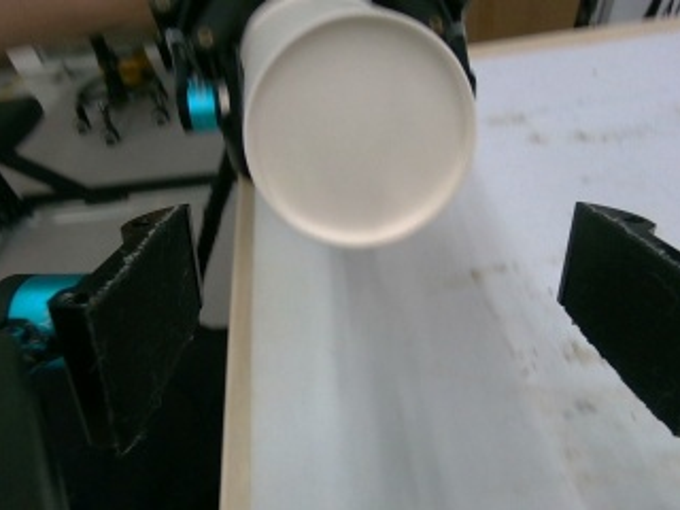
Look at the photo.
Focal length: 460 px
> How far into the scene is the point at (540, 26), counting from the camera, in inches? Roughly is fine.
76
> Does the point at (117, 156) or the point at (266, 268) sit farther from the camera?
point at (117, 156)
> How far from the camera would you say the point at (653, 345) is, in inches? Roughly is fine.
3
